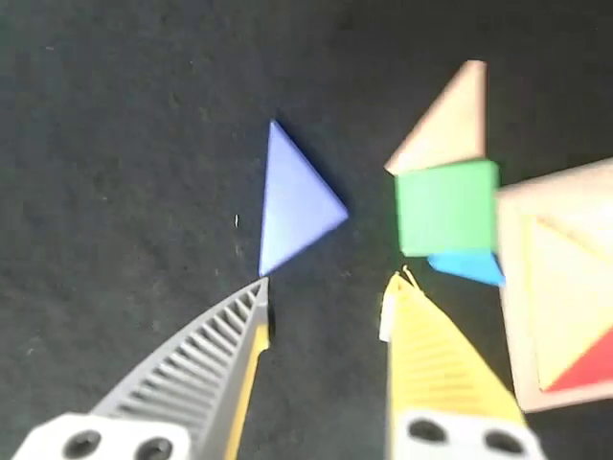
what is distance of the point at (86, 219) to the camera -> Approx. 0.185 meters.
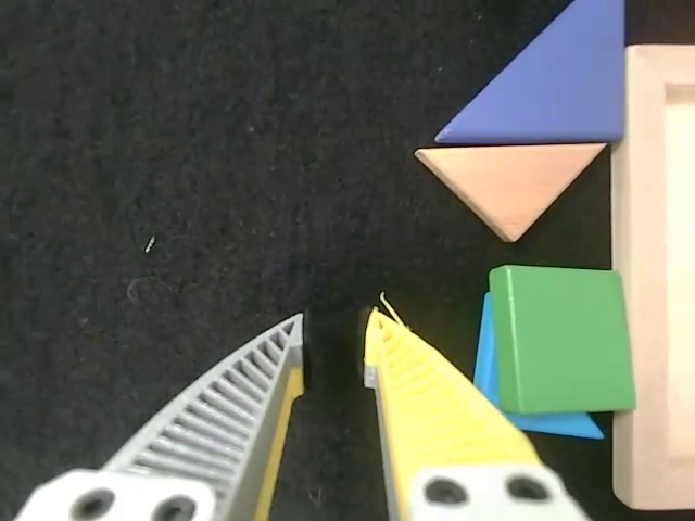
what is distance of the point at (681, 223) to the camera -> Approx. 0.133 meters.
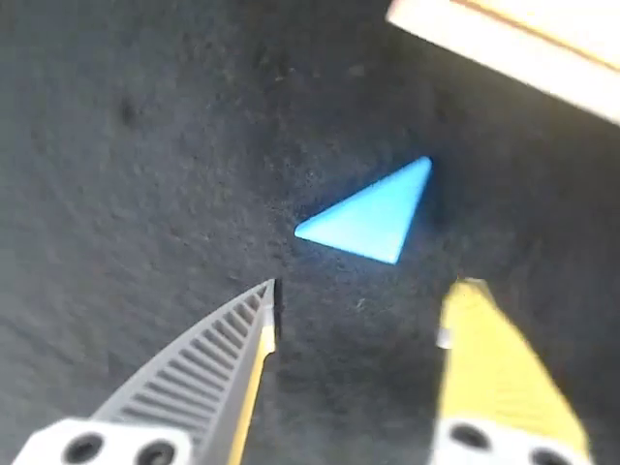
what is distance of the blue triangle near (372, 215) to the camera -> Approx. 0.141 meters.
